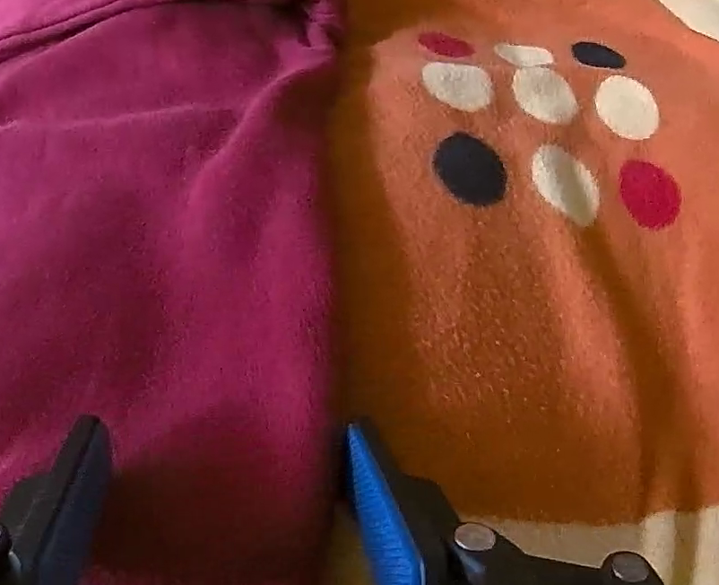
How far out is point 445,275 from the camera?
0.523 ft

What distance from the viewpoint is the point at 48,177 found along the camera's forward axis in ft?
0.595

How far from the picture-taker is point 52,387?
13.2cm

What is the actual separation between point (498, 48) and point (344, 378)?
202 mm

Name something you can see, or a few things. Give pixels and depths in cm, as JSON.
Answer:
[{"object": "blanket", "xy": [593, 294], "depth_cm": 16.3}]

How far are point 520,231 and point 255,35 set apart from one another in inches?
5.97

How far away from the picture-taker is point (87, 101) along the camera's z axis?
212 millimetres

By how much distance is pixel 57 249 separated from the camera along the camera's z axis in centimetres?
16.2

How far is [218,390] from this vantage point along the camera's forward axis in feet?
0.421

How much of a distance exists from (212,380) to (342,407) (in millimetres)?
32

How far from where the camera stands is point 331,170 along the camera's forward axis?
18.1 centimetres

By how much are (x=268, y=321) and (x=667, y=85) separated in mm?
222

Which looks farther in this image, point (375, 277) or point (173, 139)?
point (173, 139)

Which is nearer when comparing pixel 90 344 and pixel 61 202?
pixel 90 344

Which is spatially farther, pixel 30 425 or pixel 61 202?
pixel 61 202

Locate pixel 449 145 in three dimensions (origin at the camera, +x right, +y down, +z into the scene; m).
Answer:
(0.034, -0.052, 0.193)

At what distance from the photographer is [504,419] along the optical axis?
0.446ft

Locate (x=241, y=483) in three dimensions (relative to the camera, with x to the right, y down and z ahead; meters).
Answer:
(-0.025, 0.042, 0.114)
